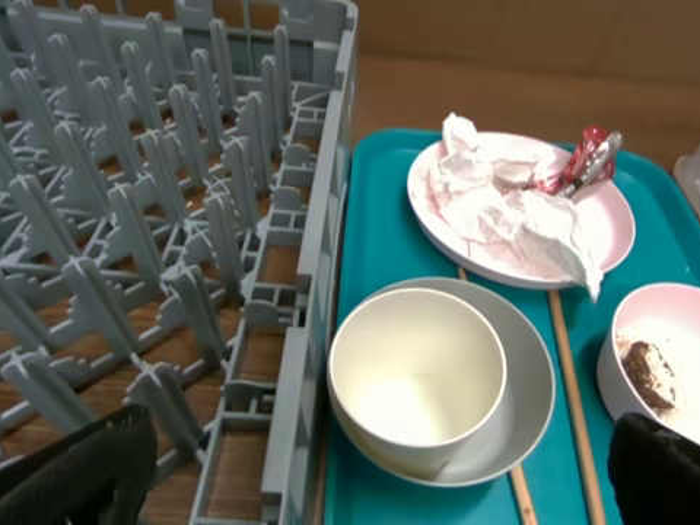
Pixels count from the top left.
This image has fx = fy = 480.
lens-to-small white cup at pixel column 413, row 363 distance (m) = 0.22
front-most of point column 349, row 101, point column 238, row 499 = point column 238, row 499
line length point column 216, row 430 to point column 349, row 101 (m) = 0.25
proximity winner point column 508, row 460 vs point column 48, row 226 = point column 508, row 460
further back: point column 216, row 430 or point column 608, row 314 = point column 608, row 314
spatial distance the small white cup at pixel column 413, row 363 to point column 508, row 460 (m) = 0.07
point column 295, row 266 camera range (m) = 0.35
